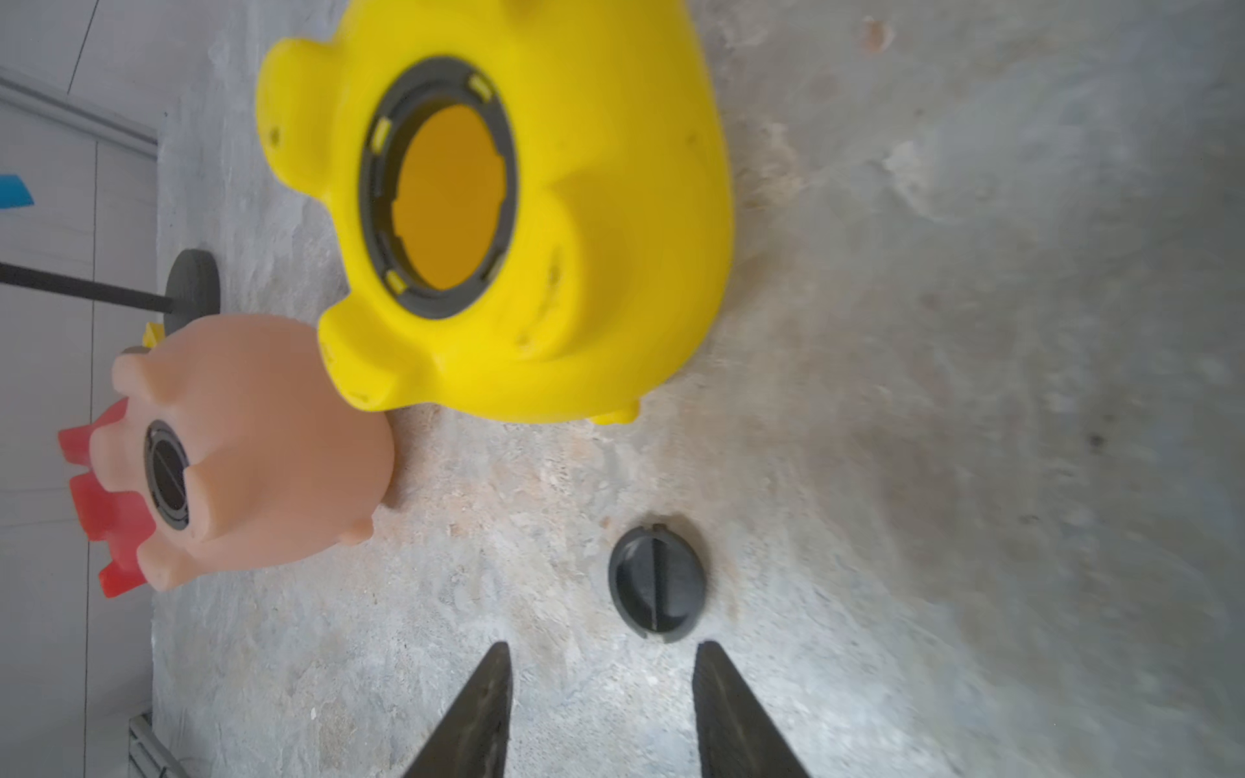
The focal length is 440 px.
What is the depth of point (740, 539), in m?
0.146
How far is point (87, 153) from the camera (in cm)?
59.1
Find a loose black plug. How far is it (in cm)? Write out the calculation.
Pixel: (656, 583)
Endpoints: (622, 617), (691, 548)
Span in pixels = √((691 - 622)² + (617 - 548)²) = 98 px
Actual span ≈ 3.7 cm
Distance = focal length · actual span / span in pixels = 440 · 3.7 / 98 = 16.6 cm
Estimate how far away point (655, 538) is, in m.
0.157
